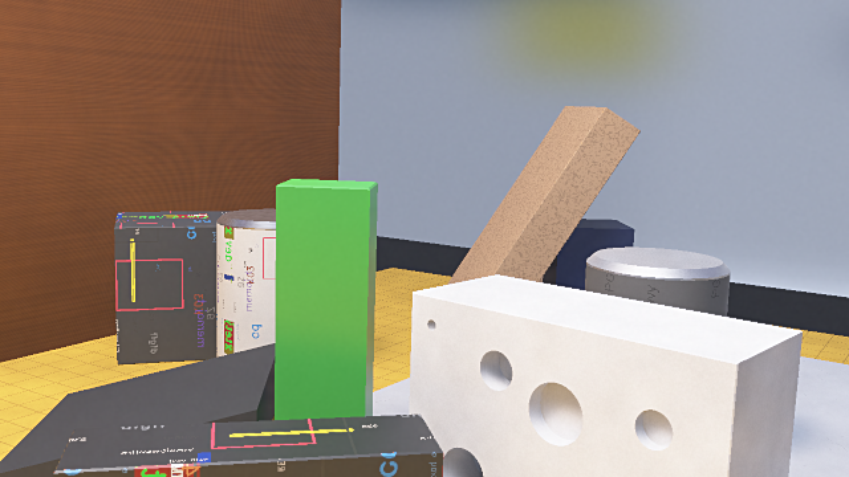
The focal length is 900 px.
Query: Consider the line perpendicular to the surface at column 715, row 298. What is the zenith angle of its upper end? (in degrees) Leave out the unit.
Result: 90
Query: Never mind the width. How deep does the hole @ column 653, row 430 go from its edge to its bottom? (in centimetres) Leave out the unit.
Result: 0.6
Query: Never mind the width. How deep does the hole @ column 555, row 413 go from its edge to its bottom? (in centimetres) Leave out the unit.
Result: 0.9
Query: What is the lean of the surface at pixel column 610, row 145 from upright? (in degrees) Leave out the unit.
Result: 0
